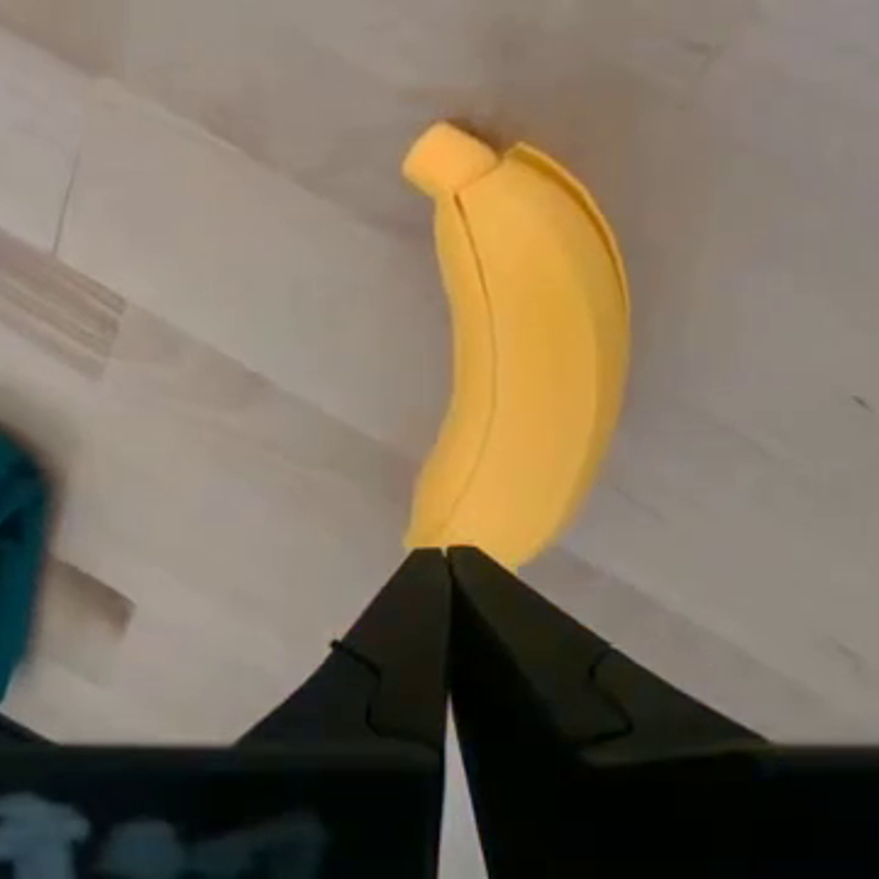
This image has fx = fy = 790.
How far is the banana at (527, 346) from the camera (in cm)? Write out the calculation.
True size ~ 3.4 cm
Endpoints: (450, 346), (628, 346)
Apparent size = 628 - 450 = 178 px
Distance from the camera = focal length * true size / apparent size = 790 * 3.4 / 178 = 15.1 cm
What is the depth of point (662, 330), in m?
0.16
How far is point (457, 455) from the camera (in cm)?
16.2
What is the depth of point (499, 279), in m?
0.14
